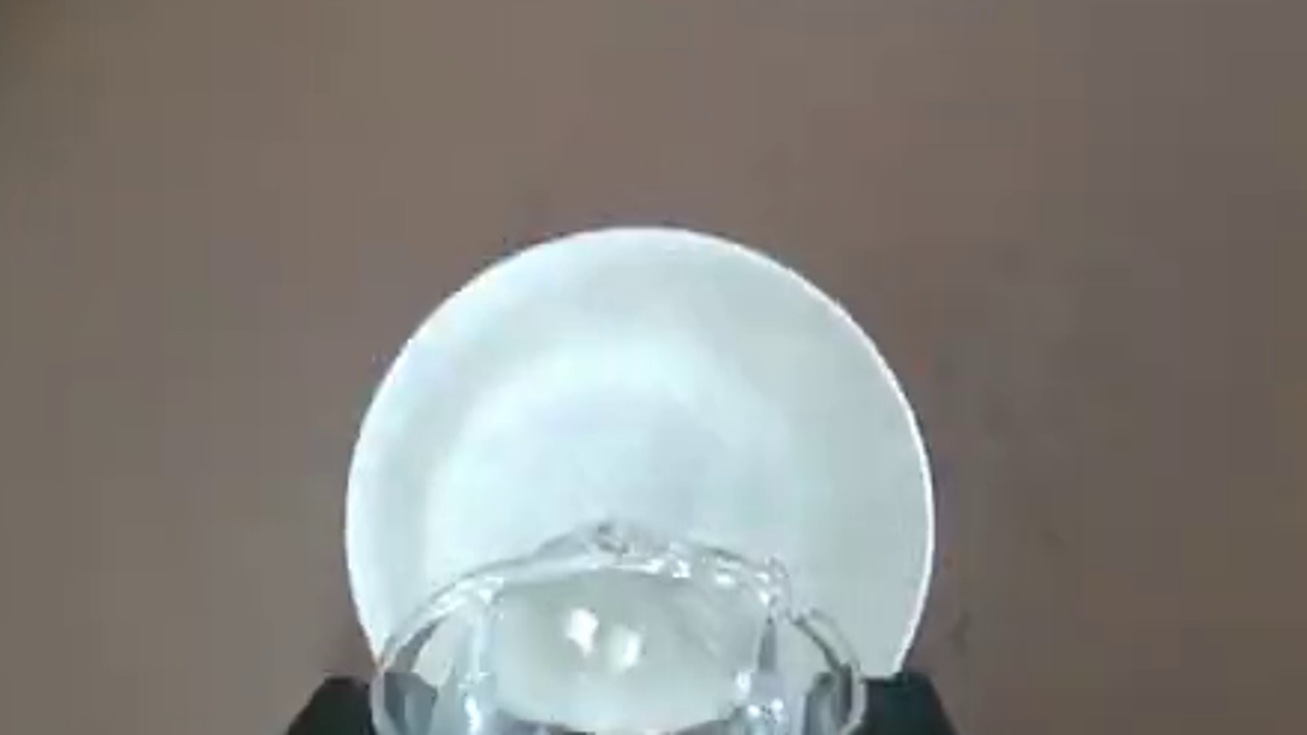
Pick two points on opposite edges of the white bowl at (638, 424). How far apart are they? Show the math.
Actual size ≈ 11.6 cm
Opposite edges: (358, 433), (926, 457)
Size in pixels = sqrt((926 - 358)^2 + (457 - 433)^2) = 569 px
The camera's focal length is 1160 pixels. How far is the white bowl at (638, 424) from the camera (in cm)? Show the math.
Distance = focal length * actual size / size in pixels = 1160 * 11.6 / 569 = 23.6 cm
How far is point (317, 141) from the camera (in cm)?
29.0
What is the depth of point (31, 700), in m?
0.253
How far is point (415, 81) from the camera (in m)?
0.297
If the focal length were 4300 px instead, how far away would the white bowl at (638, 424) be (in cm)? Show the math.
Distance = focal length * actual size / size in pixels = 4300 * 11.6 / 569 = 87.7 cm
